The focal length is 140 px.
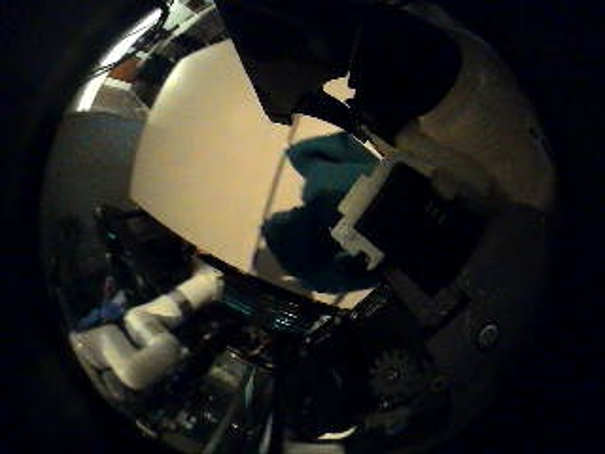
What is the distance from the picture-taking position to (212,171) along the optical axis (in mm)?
329

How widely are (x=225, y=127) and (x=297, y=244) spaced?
0.357 metres

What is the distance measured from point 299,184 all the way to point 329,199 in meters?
0.101

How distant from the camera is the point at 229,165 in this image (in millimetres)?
318

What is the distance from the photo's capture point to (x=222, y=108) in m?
0.304

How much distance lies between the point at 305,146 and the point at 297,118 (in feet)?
0.286

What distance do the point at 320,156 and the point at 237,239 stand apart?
0.272m

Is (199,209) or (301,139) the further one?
(199,209)

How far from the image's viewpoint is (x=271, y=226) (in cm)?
30.4

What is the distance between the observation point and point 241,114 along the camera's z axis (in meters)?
0.297

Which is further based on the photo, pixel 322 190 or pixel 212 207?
pixel 212 207

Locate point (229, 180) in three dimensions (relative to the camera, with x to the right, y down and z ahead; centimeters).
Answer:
(-17.6, -10.7, 32.3)

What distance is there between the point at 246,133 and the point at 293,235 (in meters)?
0.272

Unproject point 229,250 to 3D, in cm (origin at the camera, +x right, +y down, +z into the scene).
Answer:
(-18.7, 6.9, 34.9)

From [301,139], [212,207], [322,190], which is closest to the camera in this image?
[322,190]

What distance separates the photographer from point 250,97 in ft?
0.941

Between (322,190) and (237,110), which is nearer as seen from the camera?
(322,190)

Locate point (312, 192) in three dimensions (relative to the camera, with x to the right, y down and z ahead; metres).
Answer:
(0.020, -0.056, 0.246)

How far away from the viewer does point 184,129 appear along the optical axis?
33.6 cm

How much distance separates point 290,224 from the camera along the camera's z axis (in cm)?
29.3

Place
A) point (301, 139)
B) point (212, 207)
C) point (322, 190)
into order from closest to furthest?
point (322, 190) < point (301, 139) < point (212, 207)

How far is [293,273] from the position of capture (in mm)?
318

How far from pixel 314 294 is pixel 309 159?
0.307m
